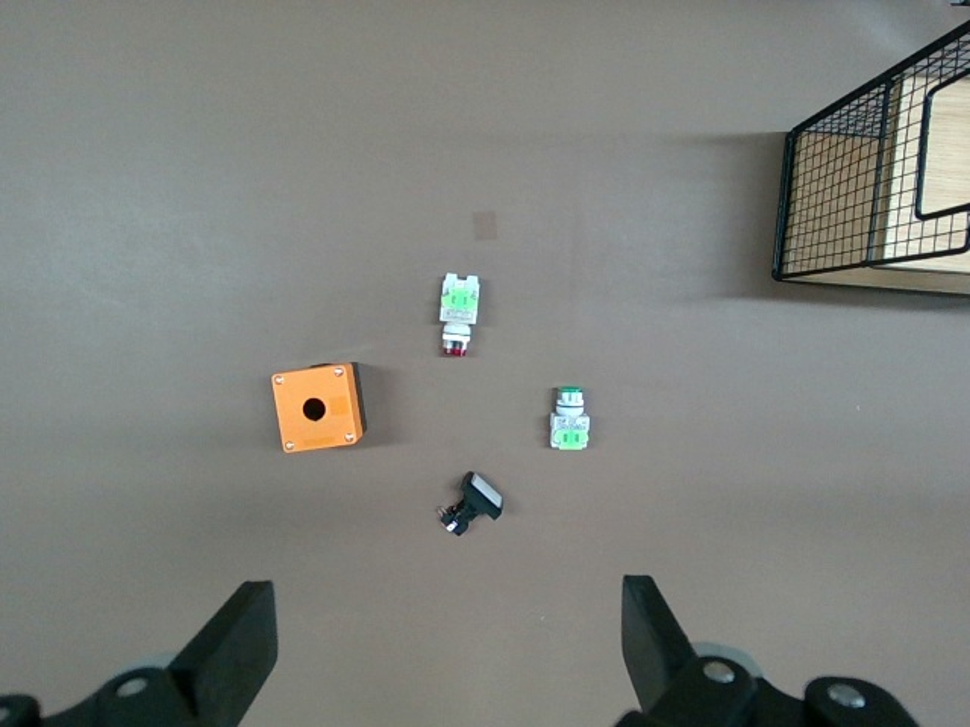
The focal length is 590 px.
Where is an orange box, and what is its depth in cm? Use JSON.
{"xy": [319, 400], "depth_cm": 56.1}
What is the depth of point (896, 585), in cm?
66.3
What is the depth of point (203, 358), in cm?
61.1
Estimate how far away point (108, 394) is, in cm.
60.9
